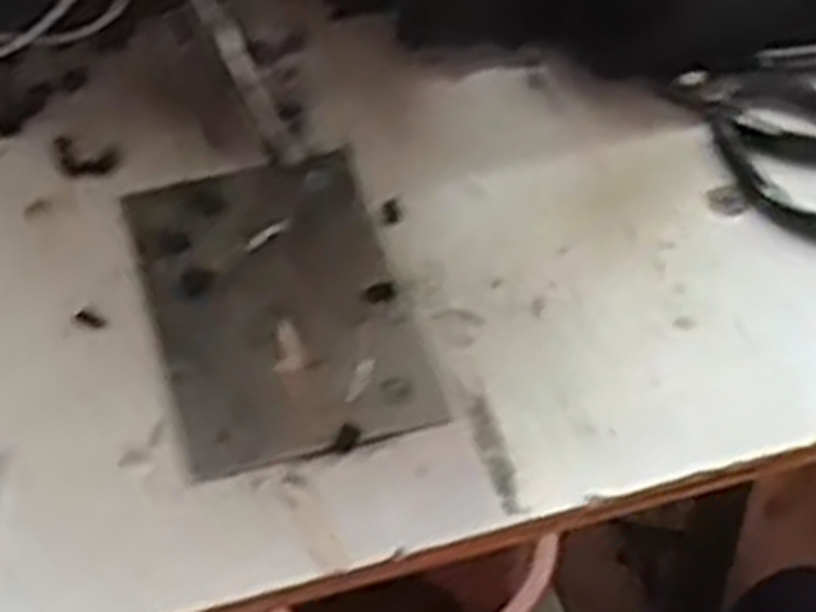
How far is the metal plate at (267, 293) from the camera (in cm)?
51.4
